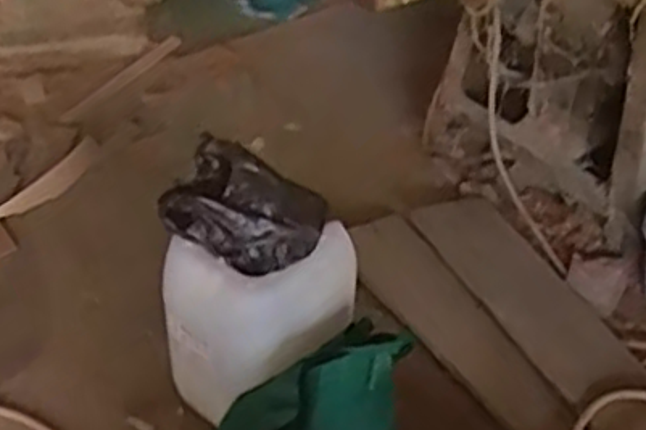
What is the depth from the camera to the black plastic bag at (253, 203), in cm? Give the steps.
Edges: (194, 155), (320, 237)
True size across the line of sight ≈ 23.0 cm
Apparent size = √((320 − 194)² + (237 − 155)²) = 150 px
Focal length ≈ 930 px
Depth = focal length × true size ÷ apparent size = 930 × 23.0 ÷ 150 = 142.6 cm
